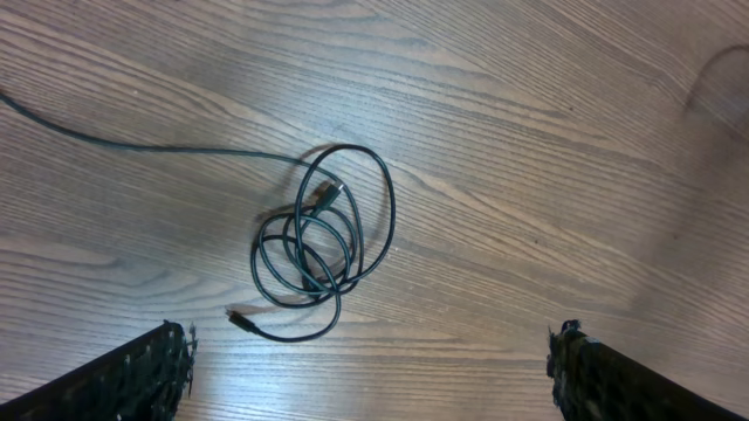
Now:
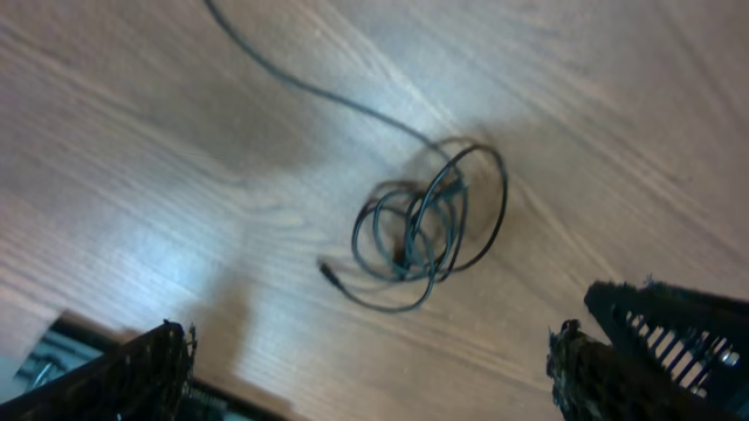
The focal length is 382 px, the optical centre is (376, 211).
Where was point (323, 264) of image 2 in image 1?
[233, 314]
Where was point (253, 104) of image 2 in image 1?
[96, 182]
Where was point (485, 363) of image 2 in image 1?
[444, 353]
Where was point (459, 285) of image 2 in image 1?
[383, 286]
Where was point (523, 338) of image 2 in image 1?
[473, 315]
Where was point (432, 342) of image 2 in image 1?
[380, 351]
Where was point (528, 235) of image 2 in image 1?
[433, 214]
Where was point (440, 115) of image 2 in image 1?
[293, 130]
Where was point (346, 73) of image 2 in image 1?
[180, 121]
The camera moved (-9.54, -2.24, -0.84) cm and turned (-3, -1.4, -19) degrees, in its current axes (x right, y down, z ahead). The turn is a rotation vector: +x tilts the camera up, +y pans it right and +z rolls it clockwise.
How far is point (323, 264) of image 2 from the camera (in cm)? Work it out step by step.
Match in image 1: (233, 314)
Lens distortion: small
Corrected for the turn = (233, 314) rotated by (3, 1.4, 19) degrees = (223, 243)
Shift in x = 223 - 323 = -100 px
Pixels from centre = 223 - 376 = -153 px
Depth = (focal length * move right - pixels from centre * move ahead) / shift = (382 * (-9.54) - (-153) * (-0.84)) / (-100) = (-3644.28 - 128.52) / (-100) = -3772.8 / (-100) = 37.7 cm
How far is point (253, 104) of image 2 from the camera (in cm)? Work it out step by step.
Match in image 1: (96, 182)
Lens distortion: small
Corrected for the turn = (96, 182) rotated by (3, 1.4, 19) degrees = (135, 75)
Shift in x = 135 - 253 = -118 px
Pixels from centre = 135 - 376 = -241 px
Depth = (focal length * move right - pixels from centre * move ahead) / shift = (382 * (-9.54) - (-241) * (-0.84)) / (-118) = (-3644.28 - 202.44) / (-118) = -3846.72 / (-118) = 32.6 cm
